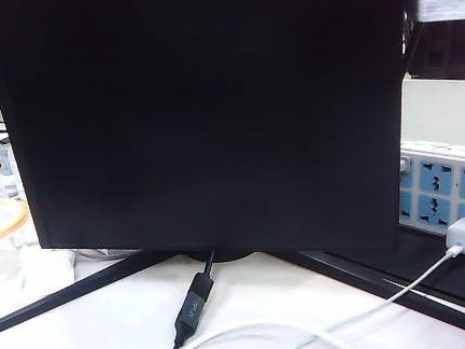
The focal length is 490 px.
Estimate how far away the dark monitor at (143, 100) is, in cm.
43.0
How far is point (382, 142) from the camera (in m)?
0.39
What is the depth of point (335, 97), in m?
0.39
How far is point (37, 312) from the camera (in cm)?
50.3
